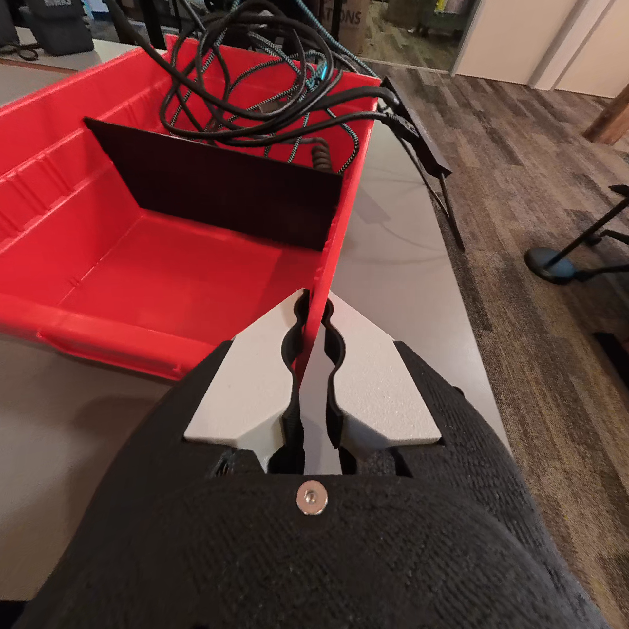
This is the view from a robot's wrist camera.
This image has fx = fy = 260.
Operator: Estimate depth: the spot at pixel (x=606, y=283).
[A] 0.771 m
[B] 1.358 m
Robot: B
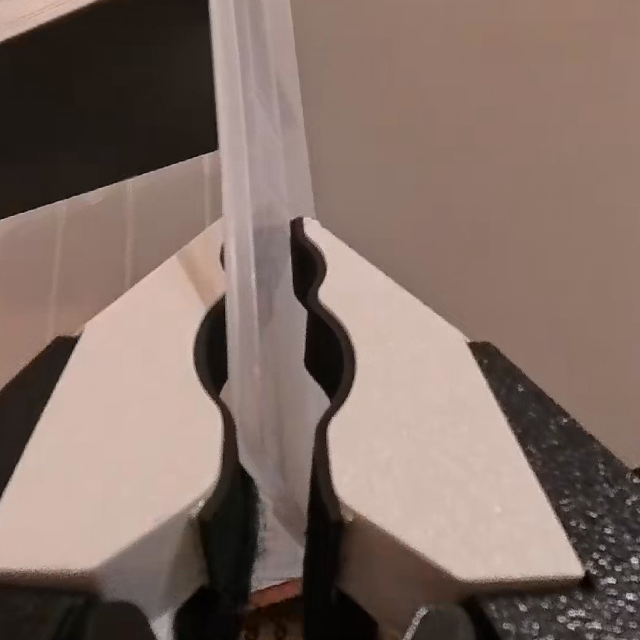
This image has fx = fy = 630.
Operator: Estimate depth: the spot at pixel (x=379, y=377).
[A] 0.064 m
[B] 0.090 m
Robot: B
